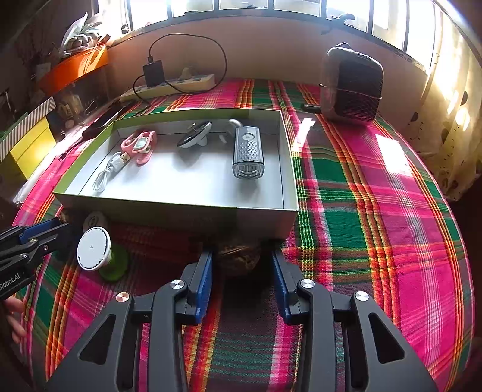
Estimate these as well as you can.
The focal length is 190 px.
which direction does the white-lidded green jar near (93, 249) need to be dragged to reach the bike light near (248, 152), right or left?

Right.

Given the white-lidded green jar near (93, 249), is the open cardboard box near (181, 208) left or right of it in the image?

Right.

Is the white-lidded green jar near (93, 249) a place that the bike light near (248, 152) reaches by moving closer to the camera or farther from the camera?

Closer.

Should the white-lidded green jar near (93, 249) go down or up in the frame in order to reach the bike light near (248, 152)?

Up.

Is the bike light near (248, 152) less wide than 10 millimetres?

No.

